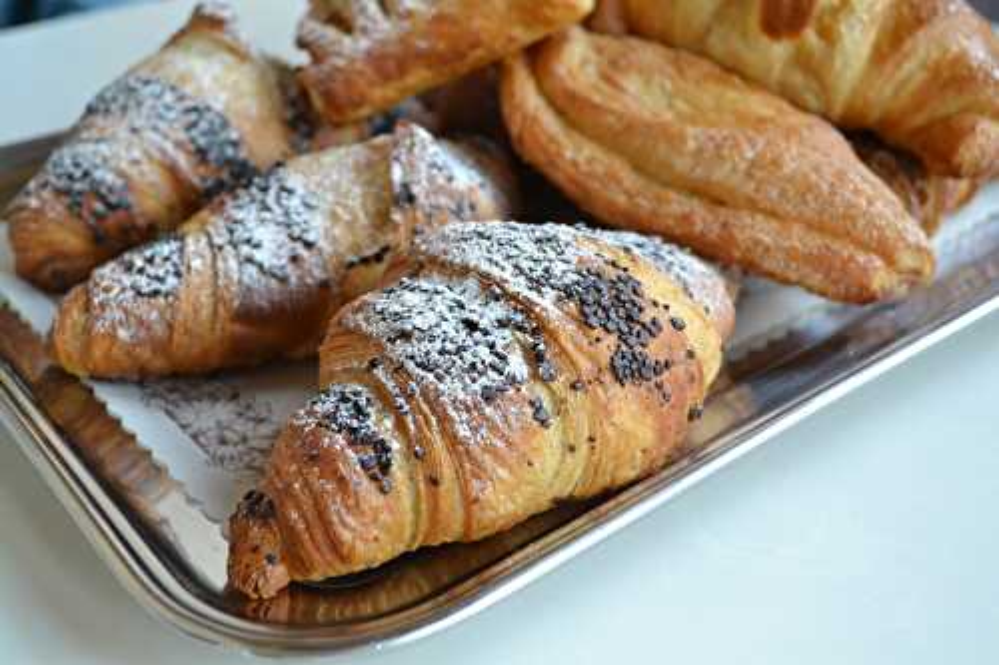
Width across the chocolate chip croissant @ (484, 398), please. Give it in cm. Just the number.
7.0
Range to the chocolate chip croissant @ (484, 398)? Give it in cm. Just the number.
42.0
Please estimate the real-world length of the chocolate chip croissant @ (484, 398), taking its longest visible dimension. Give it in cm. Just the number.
13.5
